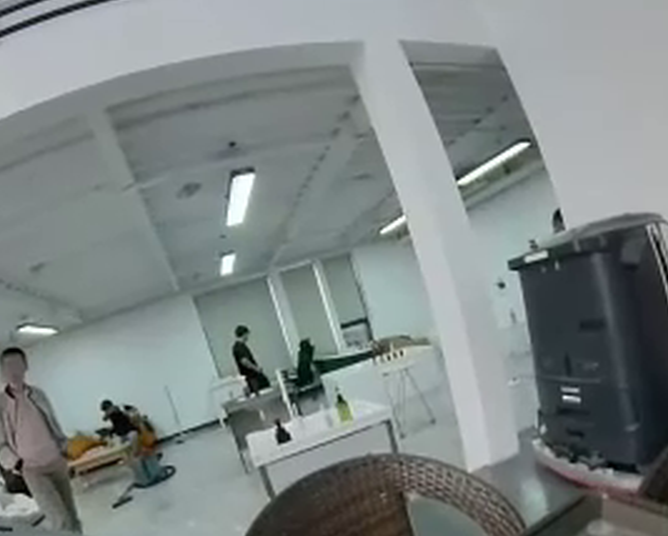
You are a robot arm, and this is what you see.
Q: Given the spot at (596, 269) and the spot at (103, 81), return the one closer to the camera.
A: the spot at (596, 269)
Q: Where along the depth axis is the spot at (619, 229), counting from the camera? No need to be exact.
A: 1.3 m
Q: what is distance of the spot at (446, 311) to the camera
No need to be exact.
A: 1.9 m
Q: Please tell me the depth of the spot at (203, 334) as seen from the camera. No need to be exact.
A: 4.8 m
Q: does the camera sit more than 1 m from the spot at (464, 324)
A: yes
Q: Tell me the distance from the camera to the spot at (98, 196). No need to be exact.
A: 2.7 m
